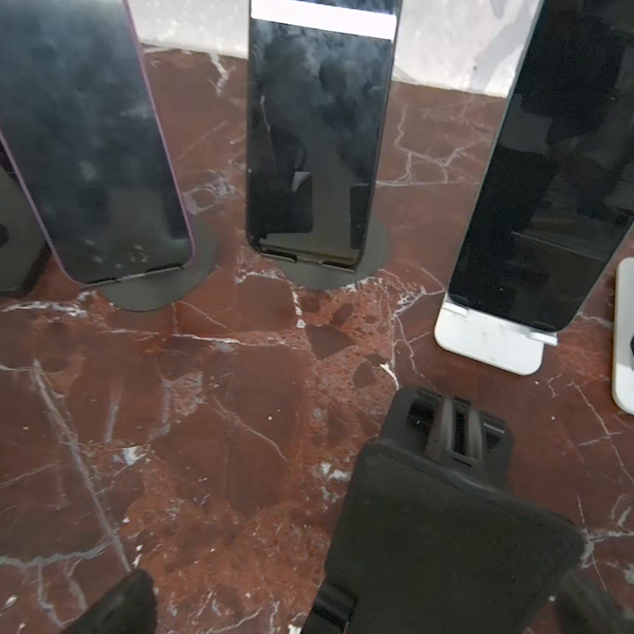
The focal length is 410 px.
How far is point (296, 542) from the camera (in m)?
0.209
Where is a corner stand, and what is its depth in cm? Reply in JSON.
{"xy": [144, 292], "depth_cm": 27.3}
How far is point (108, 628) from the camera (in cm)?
7.8
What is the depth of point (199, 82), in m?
0.375
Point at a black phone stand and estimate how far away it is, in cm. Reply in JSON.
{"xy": [447, 559], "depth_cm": 12.4}
